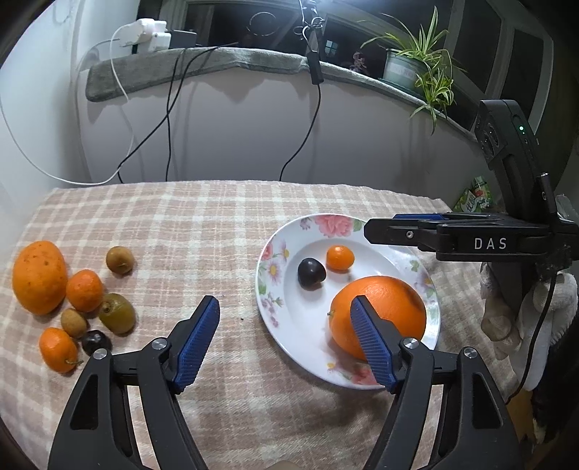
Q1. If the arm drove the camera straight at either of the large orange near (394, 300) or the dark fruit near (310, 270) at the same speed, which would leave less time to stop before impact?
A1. The large orange.

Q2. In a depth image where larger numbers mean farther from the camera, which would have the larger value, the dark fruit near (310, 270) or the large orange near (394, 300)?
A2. The dark fruit.

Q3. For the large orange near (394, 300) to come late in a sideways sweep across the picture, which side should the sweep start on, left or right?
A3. Left.

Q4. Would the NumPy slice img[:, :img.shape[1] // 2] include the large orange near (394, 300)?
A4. No.

